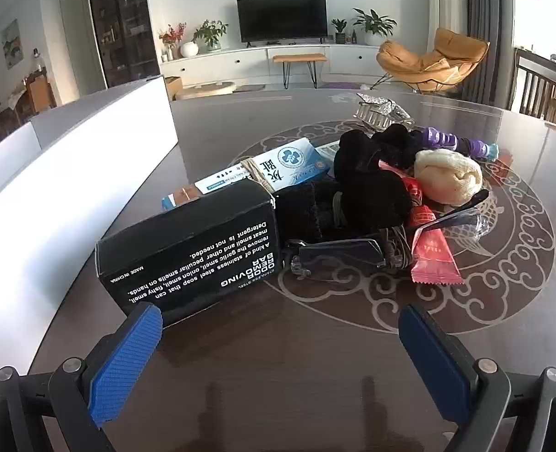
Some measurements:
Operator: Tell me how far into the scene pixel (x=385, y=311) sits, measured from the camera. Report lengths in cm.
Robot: Around 15.9cm.
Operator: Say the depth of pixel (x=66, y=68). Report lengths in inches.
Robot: I'd say 104.4in.
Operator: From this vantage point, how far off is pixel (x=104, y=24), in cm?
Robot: The depth is 222.3cm.
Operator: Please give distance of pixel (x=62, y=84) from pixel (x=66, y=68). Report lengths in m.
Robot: 0.243m
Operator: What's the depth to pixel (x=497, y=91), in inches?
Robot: Its depth is about 67.6in.
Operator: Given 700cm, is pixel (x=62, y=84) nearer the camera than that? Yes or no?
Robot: yes
